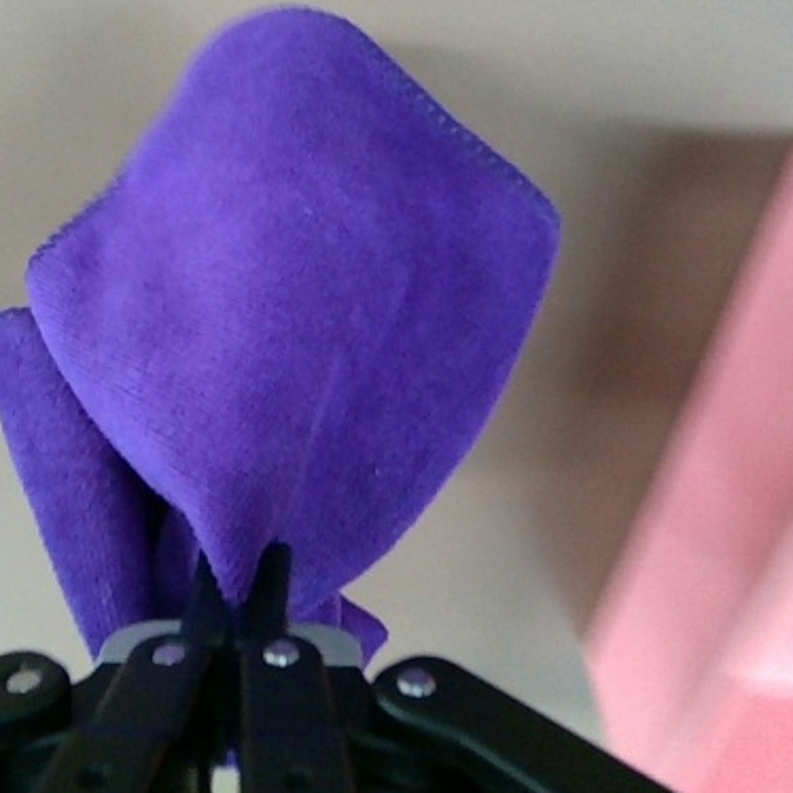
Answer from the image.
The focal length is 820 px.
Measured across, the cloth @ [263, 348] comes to 9 cm.
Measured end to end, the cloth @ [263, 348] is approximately 13 cm.
